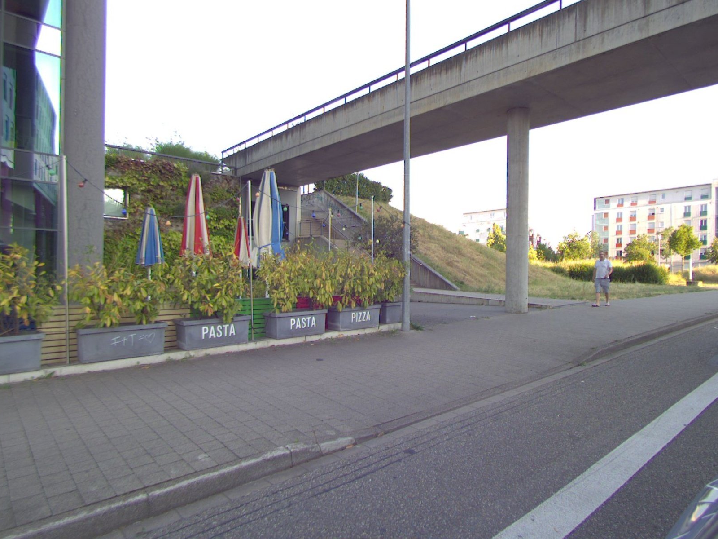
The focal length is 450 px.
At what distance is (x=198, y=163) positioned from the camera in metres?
23.5

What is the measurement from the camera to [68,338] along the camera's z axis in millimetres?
5872

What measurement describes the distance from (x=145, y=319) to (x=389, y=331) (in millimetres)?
4331

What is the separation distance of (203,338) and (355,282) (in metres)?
2.90

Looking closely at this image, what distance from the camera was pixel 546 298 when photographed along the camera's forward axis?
15809 millimetres

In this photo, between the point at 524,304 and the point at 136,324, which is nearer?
the point at 136,324

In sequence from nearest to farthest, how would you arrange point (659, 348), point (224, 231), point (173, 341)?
point (173, 341) < point (659, 348) < point (224, 231)

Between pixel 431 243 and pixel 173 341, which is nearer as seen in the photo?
pixel 173 341

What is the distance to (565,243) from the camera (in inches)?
2732

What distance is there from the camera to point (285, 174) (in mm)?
21634

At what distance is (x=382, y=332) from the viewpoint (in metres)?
8.50

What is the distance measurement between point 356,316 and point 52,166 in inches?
202

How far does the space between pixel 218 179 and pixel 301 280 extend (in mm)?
14984

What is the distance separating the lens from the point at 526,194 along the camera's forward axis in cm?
1227

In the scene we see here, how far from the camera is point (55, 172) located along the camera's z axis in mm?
5614

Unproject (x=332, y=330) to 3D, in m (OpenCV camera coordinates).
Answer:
(-0.48, 1.06, 8.05)

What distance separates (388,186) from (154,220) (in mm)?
19050

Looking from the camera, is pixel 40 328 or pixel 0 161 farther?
pixel 0 161

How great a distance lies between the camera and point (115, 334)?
5.76 m

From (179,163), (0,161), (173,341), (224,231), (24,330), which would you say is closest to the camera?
(24,330)

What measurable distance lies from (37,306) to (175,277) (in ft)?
5.49

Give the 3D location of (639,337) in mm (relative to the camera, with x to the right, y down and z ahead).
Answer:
(5212, 1224, 8247)

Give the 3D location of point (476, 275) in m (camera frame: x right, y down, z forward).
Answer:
(6.03, 0.30, 22.70)
